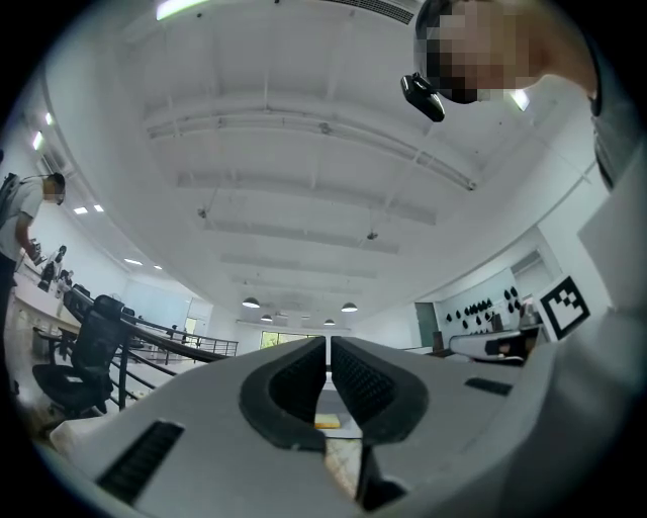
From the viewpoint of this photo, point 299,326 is 23 ft away.
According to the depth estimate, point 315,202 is 10 ft from the camera.
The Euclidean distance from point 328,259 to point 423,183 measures 11 ft.
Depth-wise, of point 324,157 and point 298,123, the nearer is point 298,123.
